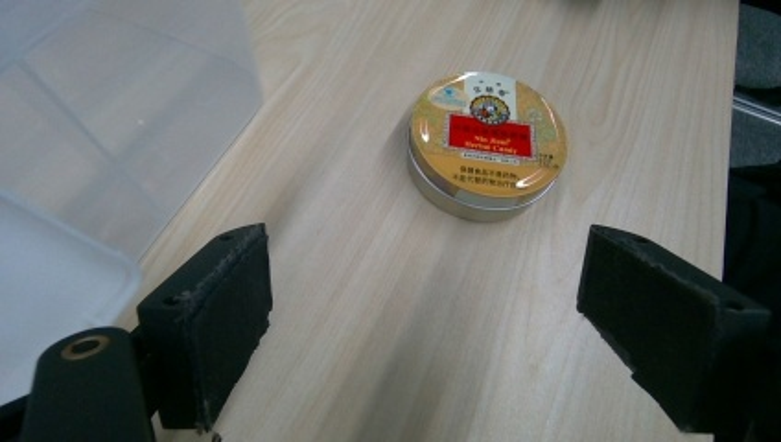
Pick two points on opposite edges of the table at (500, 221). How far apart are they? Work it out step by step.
Physical span ≈ 25.5 cm
Edge pixels: (174, 221), (722, 221)
Span in pixels = 722 - 174 = 548 px
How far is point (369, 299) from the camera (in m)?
0.163
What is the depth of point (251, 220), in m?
0.175
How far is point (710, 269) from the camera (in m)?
0.180
